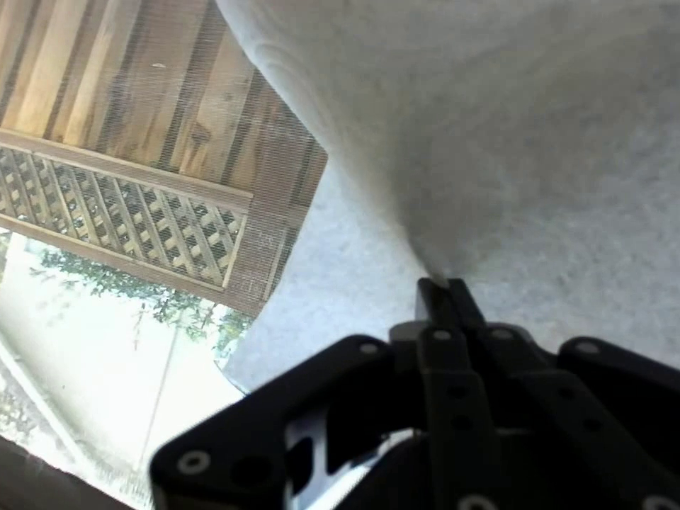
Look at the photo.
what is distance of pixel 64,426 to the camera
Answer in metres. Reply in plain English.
The camera sees pixel 64,426 at a depth of 0.351 metres.

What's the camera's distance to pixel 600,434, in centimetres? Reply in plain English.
Pixel 600,434 appears at a camera distance of 8.5 centimetres.

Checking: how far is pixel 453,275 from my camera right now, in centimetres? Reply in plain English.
Pixel 453,275 appears at a camera distance of 18.7 centimetres.

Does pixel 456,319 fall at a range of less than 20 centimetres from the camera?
yes

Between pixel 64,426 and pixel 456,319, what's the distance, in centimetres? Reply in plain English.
Pixel 456,319 lies at a distance from pixel 64,426 of about 31.9 centimetres.

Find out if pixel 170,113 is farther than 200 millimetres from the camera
yes

